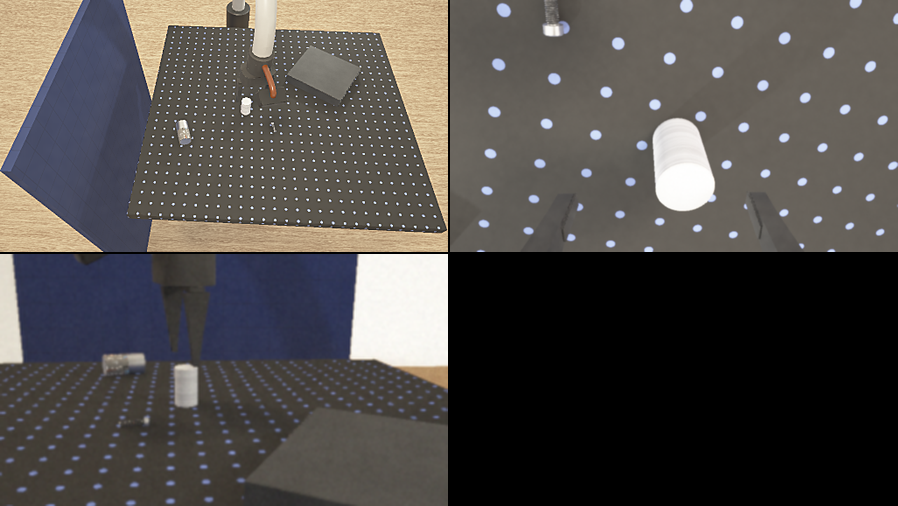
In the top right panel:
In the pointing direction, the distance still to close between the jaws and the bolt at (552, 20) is 50 mm.
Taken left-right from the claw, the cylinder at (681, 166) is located 9 mm right.
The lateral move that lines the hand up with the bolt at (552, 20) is 50 mm left.
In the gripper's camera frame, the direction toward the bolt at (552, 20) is up.
